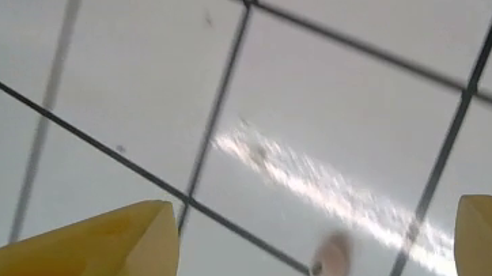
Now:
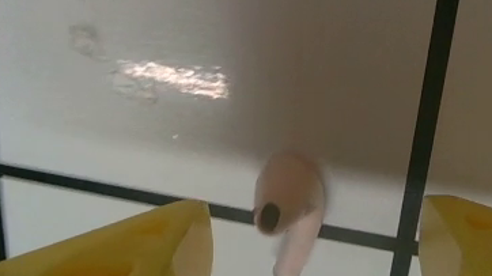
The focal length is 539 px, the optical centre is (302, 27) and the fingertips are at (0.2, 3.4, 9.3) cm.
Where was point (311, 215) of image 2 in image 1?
out of view
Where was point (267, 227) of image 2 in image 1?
[314, 274]
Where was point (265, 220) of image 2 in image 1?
[315, 270]
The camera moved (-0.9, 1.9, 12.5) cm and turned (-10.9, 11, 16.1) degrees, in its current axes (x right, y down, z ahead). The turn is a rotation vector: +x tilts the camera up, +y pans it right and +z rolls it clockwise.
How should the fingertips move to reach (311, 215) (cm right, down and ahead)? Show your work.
Same point in image 1: out of view, so can't triangulate
Depth ≈ 11.4 cm
Right of the camera = (x - centre x) × depth / focal length = (311 - 302) × 11.4 / 539 = 0.2 cm
Down from the camera = (y - centre y) × depth / focal length = (215 - 27) × 11.4 / 539 = 4.0 cm
Offset = (right, down, depth) - fingertips = (0.2, 4.0, 11.4) - (0.2, 3.4, 9.3) = (0.0, 0.6, 2.1) cm
If I closed now, would that point be between the fingertips? no
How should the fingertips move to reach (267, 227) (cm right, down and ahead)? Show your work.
Same point in image 1: (314, 274)
Lens distortion: small
With the camera's turn undone = (314, 274) rotated by (10.9, -11, -16.1) degrees = (264, 162)
Parallax in y = 162 - 227 = -65 px
Pixels from centre = 162 - 27 = 135 px
Depth = (focal length × move down - pixels from centre × move ahead) / parallax = (539 × 1.9 - 135 × 12.5) / (-65) = (1024.1 - 1687.5) / (-65) = -663.4 / (-65) = 10.2 cm
Right of the camera = (x - centre x) × depth / focal length = (267 - 302) × 10.2 / 539 = -0.7 cm
Down from the camera = (y - centre y) × depth / focal length = (227 - 27) × 10.2 / 539 = 3.8 cm
Offset = (right, down, depth) - fingertips = (-0.7, 3.8, 10.2) - (0.2, 3.4, 9.3) = (-0.9, 0.4, 0.9) cm
If I closed now, would that point be between the fingertips? maybe
